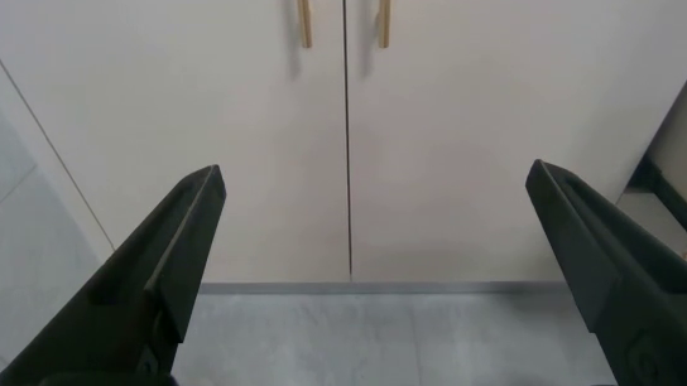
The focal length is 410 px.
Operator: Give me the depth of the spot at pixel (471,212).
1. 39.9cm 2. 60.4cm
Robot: 2.
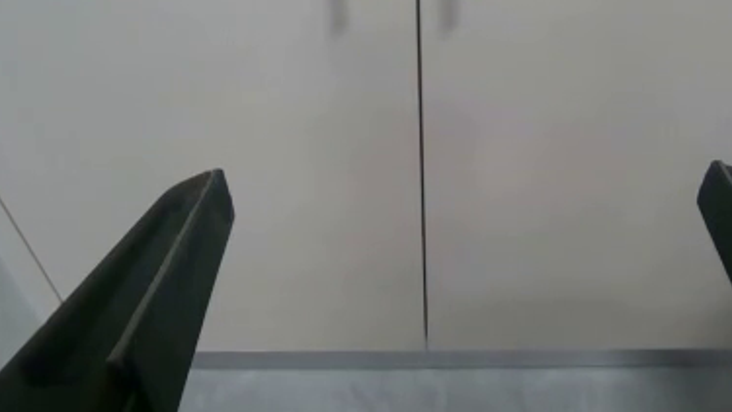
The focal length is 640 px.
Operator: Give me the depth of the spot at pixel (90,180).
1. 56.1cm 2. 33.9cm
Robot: 1.
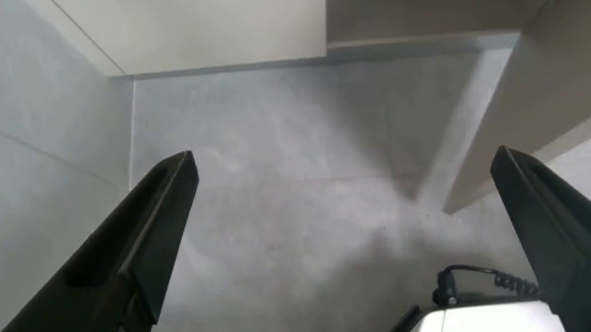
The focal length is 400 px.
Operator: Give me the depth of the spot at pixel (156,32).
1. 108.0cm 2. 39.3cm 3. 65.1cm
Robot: 3.
